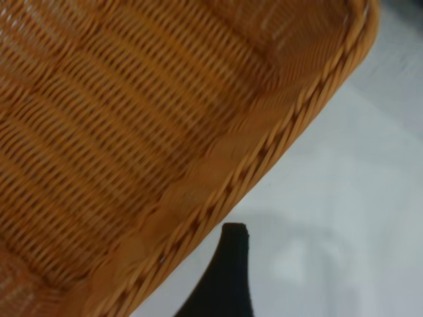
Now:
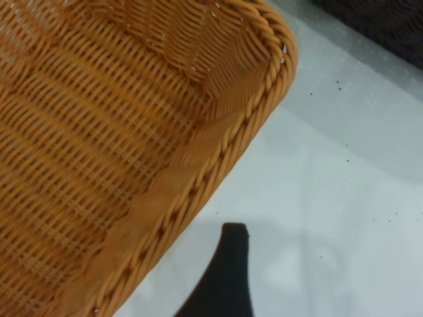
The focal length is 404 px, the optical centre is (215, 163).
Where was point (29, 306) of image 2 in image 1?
[83, 258]
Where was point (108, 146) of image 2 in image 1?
[169, 108]
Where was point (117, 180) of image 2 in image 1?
[176, 142]
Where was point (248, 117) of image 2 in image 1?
[324, 79]
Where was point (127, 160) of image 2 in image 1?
[186, 123]
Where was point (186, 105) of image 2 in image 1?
[248, 72]
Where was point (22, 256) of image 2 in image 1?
[80, 208]
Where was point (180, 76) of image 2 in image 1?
[244, 42]
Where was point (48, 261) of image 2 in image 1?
[105, 215]
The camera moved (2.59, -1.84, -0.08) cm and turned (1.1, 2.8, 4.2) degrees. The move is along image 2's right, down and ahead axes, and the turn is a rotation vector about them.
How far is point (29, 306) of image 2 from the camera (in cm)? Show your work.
In image 1: (83, 258)
Lens distortion: small
Without the rotation = (83, 258) rotated by (-1.1, -2.8, -4.2) degrees = (68, 278)
Parallax in x = 68 - 29 = 39 px
Pixels from centre = 68 - 215 = -147 px
Depth = (focal length × move right - pixels from centre × move ahead) / parallax = (404 × 2.59 - (-147) × (-0.08)) / 39 = (1046.36 - 11.76) / 39 = 1034.6 / 39 = 26.5 cm
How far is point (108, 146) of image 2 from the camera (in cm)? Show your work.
In image 1: (169, 108)
Lens distortion: small
Without the rotation = (169, 108) rotated by (-1.1, -2.8, -4.2) degrees = (145, 120)
Parallax in x = 145 - 108 = 37 px
Pixels from centre = 145 - 215 = -70 px
Depth = (focal length × move right - pixels from centre × move ahead) / parallax = (404 × 2.59 - (-70) × (-0.08)) / 37 = (1046.36 - 5.6) / 37 = 1040.76 / 37 = 28.1 cm
